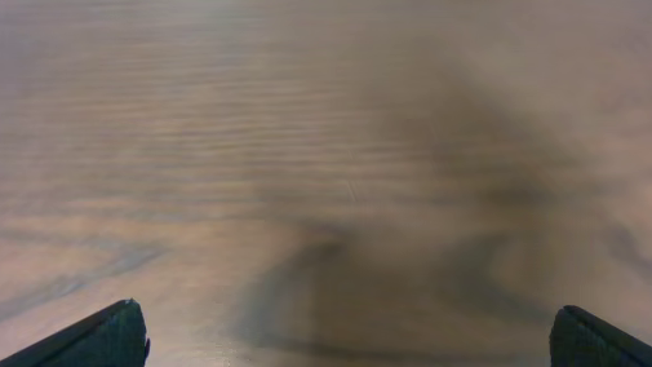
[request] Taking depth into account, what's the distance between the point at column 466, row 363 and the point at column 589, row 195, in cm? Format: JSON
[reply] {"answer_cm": 10.2}
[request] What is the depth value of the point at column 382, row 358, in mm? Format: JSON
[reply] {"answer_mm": 169}
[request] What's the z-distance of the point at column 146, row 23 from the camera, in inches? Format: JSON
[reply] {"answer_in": 9.6}
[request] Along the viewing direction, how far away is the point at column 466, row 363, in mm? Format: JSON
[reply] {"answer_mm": 167}
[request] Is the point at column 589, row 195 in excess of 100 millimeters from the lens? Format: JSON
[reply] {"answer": true}
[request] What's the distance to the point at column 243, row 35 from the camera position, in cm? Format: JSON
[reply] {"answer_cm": 24.0}
